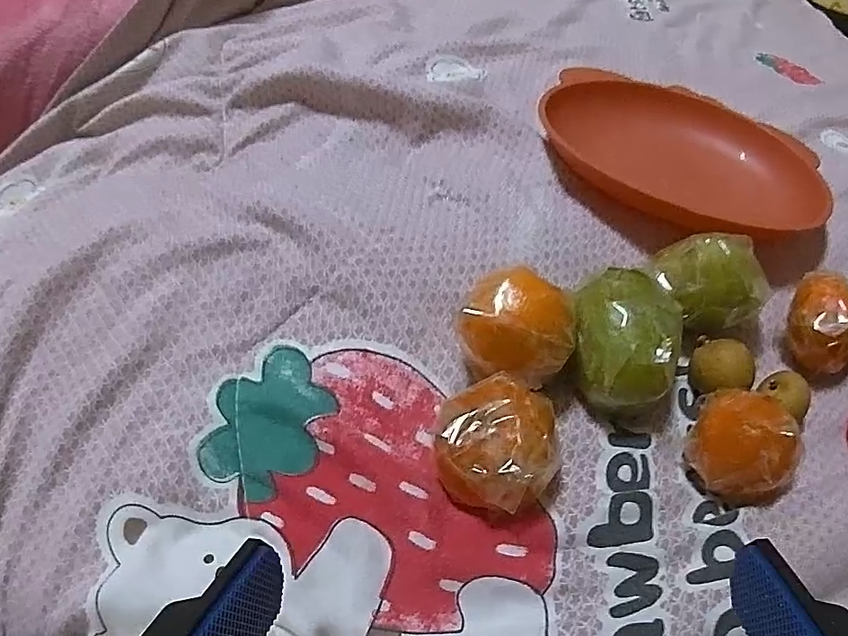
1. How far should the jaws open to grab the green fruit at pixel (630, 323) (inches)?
1.4
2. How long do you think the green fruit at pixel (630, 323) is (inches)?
1.9
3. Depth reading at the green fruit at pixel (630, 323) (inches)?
6.9
